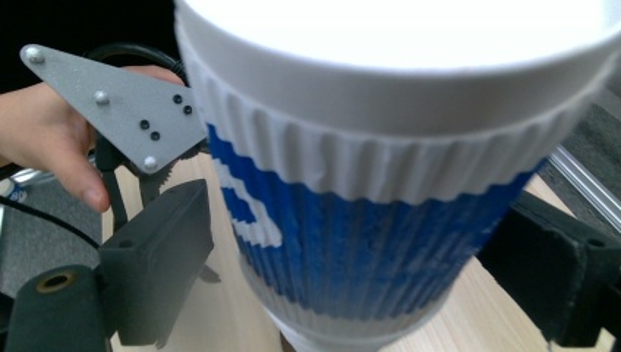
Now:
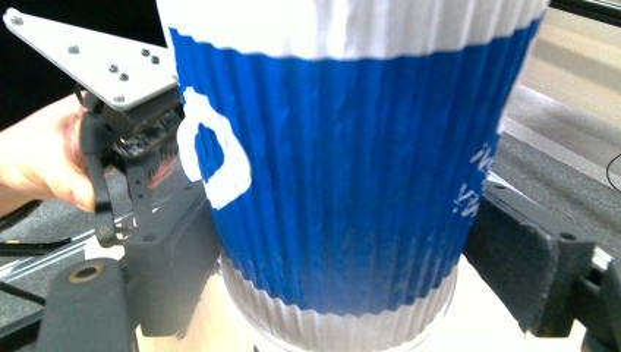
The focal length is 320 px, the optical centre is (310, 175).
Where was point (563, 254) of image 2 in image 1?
moved
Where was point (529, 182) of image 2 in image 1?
[593, 155]
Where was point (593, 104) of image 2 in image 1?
out of view
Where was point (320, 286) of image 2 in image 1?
moved
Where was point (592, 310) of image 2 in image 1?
on the gripper
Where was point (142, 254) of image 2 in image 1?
moved
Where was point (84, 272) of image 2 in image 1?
on the gripper
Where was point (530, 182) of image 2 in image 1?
[595, 155]
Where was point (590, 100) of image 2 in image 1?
out of view
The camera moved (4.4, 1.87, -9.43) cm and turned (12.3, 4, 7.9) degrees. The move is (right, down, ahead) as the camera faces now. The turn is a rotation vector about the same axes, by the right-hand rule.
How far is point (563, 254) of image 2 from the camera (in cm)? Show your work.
Match in image 1: it moved, so can't triangulate
Depth by eye: about 6.5 cm
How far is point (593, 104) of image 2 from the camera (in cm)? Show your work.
Match in image 1: out of view, so can't triangulate
Depth by eye: about 134.8 cm
